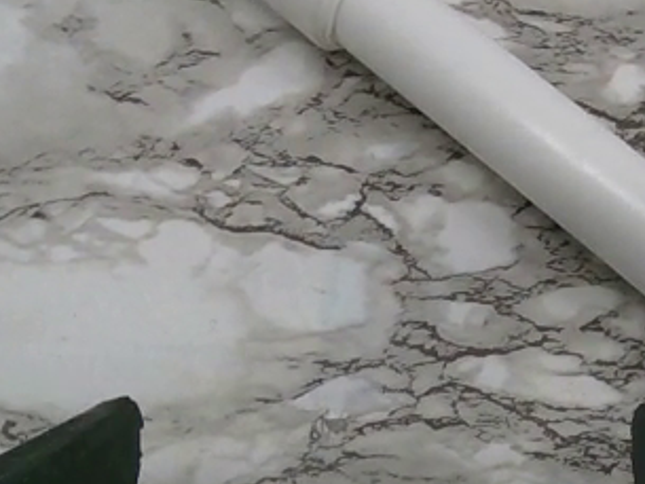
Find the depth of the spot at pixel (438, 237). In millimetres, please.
Close to 213 mm.
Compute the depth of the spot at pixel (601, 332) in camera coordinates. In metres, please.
About 0.200 m from the camera.
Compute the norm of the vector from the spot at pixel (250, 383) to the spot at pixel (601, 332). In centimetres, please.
The distance is about 8.7 cm.
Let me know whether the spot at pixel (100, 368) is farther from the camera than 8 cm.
Yep.
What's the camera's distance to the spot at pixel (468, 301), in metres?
Roughly 0.205 m from the viewpoint.
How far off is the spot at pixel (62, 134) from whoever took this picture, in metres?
The spot at pixel (62, 134) sits about 0.232 m away.
